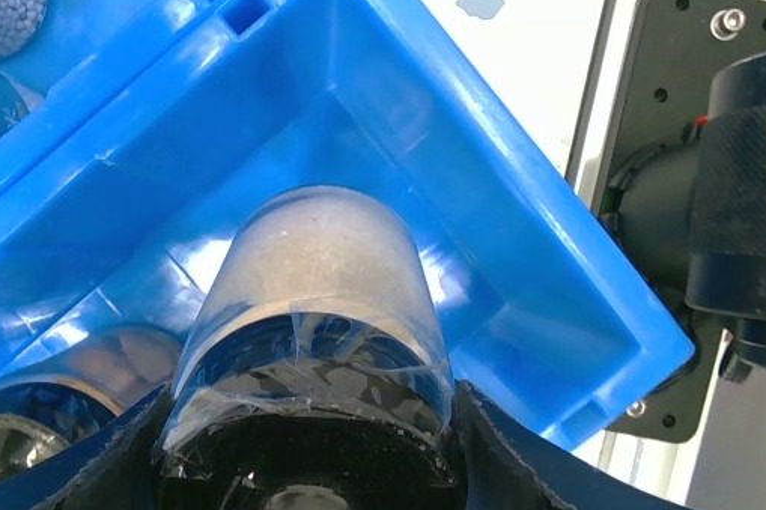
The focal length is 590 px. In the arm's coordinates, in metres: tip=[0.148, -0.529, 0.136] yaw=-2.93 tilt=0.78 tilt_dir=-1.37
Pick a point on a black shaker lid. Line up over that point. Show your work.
Black shaker lid: pixel (316, 327)
Where the gripper would land: (323, 382)
Error right in the image: about 0.000 m
Error up in the image: about 0.018 m
Image right, in the arm's axes = (cos(yaw), sin(yaw)) = (cos(-2.93), sin(-2.93)) = (-0.978, -0.210)
Image up, in the arm's axes = (-sin(yaw), cos(yaw)) = (0.210, -0.978)
Move = error right * image right + error up * image up = 0.000 * (-0.978, -0.210) + 0.018 * (0.210, -0.978) = (0.004, -0.018) m
Target = tip + move = (0.148, -0.529) + (0.004, -0.018) = (0.152, -0.547) m
Distance to move = sqrt(0.004^2 + (-0.018)^2) = 0.018 m
Lined up already (within 0.02 m)? 0.018 < 0.02, so yes
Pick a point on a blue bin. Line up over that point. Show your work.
Blue bin: pixel (503, 215)
Where the gripper would land: (323, 382)
Error right in the image: about 0.055 m
Error up in the image: about 0.045 m
Image right, in the arm's axes = (cos(yaw), sin(yaw)) = (cos(-2.93), sin(-2.93)) = (-0.978, -0.210)
Image up, in the arm's axes = (-sin(yaw), cos(yaw)) = (0.210, -0.978)
Move = error right * image right + error up * image up = 0.055 * (-0.978, -0.210) + 0.045 * (0.210, -0.978) = (-0.044, -0.056) m
Target = tip + move = (0.148, -0.529) + (-0.044, -0.056) = (0.104, -0.585) m
Distance to move = sqrt((-0.044)^2 + (-0.056)^2) = 0.071 m
Lined up already (within 0.02 m)? 0.071 >= 0.02, so no
